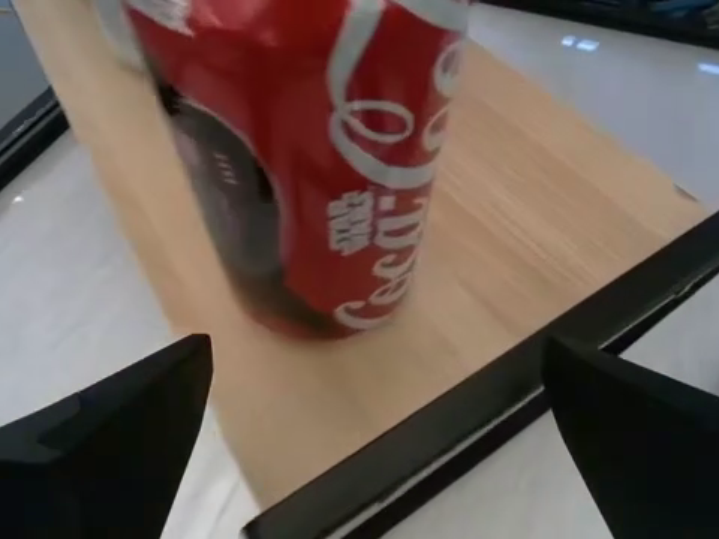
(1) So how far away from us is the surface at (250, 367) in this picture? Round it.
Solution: Looks like 6 in.
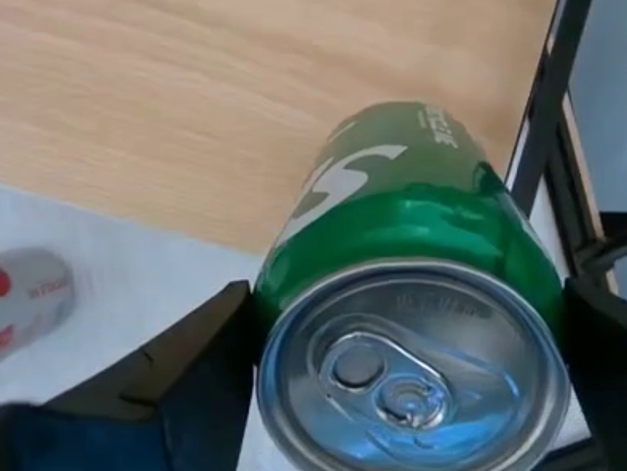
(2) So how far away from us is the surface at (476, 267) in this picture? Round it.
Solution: Looks like 3 in.
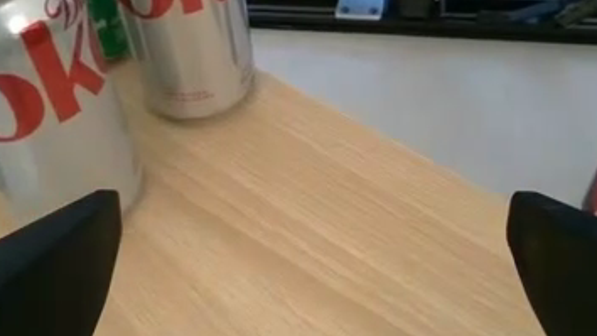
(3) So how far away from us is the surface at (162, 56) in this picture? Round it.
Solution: Looks like 10 in.
